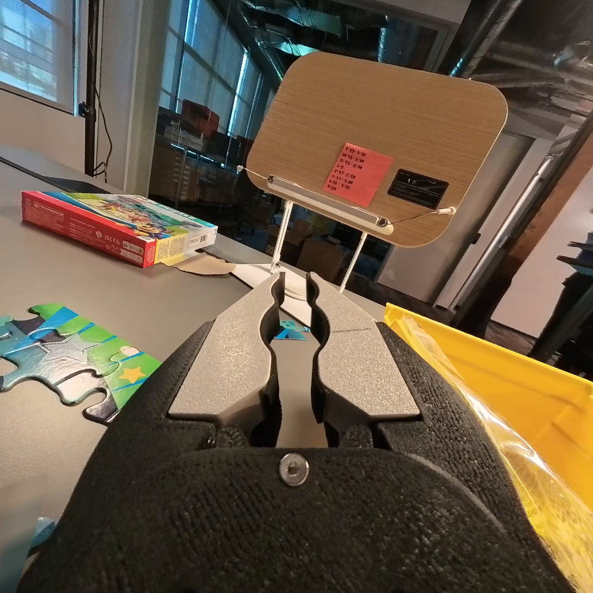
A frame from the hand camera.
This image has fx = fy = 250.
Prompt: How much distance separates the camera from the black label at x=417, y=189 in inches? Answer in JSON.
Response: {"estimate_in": 13.8}

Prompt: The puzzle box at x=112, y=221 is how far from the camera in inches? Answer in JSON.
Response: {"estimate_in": 13.5}

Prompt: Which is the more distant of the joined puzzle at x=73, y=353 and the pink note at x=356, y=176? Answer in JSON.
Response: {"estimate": "pink note"}

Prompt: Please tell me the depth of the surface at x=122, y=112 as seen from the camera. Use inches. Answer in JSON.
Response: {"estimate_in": 107.3}

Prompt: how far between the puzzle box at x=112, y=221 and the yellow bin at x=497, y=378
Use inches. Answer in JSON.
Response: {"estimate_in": 19.3}

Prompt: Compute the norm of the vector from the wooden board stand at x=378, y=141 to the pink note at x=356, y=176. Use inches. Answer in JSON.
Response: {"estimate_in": 2.3}

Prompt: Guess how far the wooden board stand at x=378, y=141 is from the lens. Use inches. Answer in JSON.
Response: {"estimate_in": 14.5}

